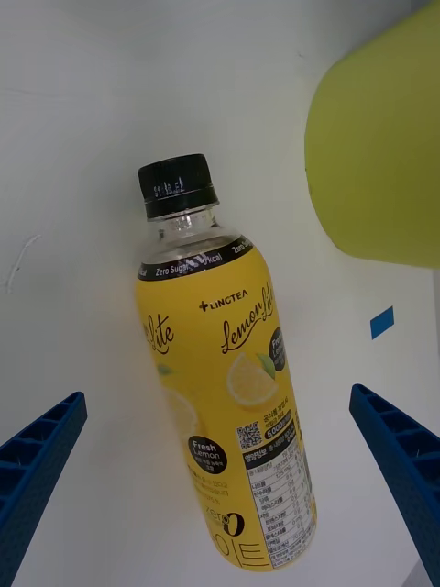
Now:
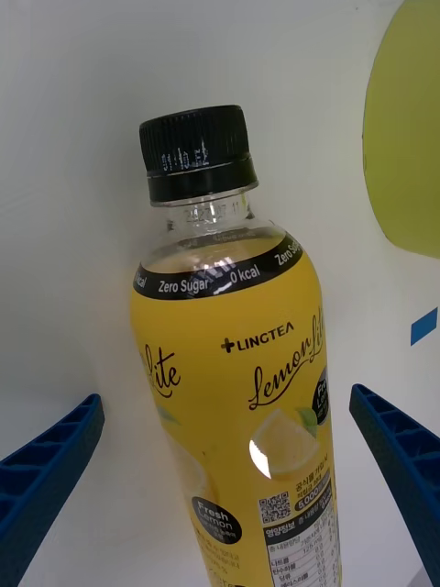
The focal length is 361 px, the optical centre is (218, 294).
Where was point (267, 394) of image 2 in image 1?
[233, 341]
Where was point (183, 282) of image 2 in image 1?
[172, 267]
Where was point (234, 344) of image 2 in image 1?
[207, 305]
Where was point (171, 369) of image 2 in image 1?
[167, 329]
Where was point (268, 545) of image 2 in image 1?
[247, 469]
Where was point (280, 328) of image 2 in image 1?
[238, 294]
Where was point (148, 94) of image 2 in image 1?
[141, 149]
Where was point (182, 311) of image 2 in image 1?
[172, 285]
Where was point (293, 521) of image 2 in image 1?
[265, 448]
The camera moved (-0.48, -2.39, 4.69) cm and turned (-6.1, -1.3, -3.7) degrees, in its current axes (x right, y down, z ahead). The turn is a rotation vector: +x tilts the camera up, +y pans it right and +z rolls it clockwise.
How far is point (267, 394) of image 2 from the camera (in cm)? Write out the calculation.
Match in image 1: (233, 341)
Lens distortion: small
With the camera's turn undone = (233, 341) rotated by (6.1, 1.3, 3.7) degrees = (239, 303)
Shift in y = 303 - 394 = -91 px
Pixels from centre = 303 - 294 = 9 px
Depth = (focal length × move down - pixels from centre × move ahead) / shift = (361 × (-2.39) - 9 × 4.69) / (-91) = (-862.79 - 42.21) / (-91) = -905 / (-91) = 9.9 cm
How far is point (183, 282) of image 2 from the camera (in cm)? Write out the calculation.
Match in image 1: (172, 267)
Lens distortion: small
With the camera's turn undone = (172, 267) rotated by (6.1, 1.3, 3.7) degrees = (183, 225)
Shift in y = 225 - 282 = -57 px
Pixels from centre = 225 - 294 = -69 px
Depth = (focal length × move down - pixels from centre × move ahead) / shift = (361 × (-2.39) - (-69) × 4.69) / (-57) = (-862.79 - (-323.61)) / (-57) = -539.18 / (-57) = 9.5 cm
